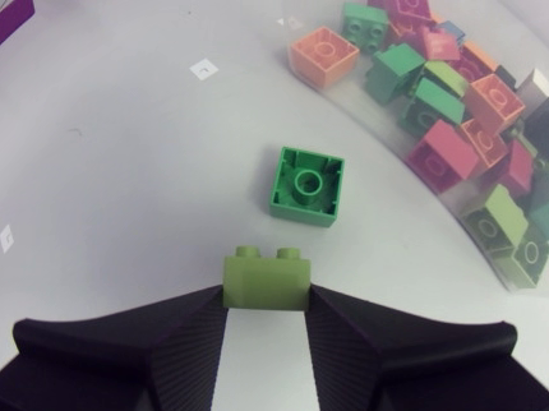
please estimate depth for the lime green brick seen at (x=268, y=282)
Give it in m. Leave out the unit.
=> 0.102
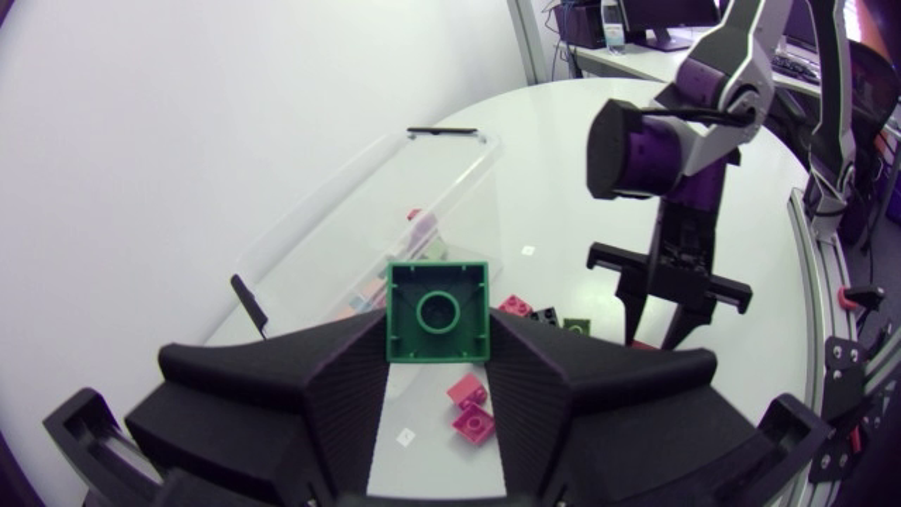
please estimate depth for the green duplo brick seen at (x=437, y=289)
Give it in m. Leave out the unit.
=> 0.099
